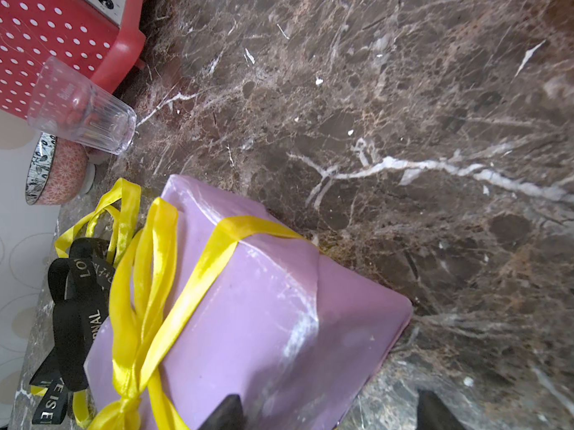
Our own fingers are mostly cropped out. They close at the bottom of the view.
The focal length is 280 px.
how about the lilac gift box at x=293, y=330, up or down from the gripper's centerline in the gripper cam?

Up.

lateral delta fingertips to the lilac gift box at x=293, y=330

1.2 centimeters to the left.

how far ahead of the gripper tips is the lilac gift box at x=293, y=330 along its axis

About 0.9 centimeters.

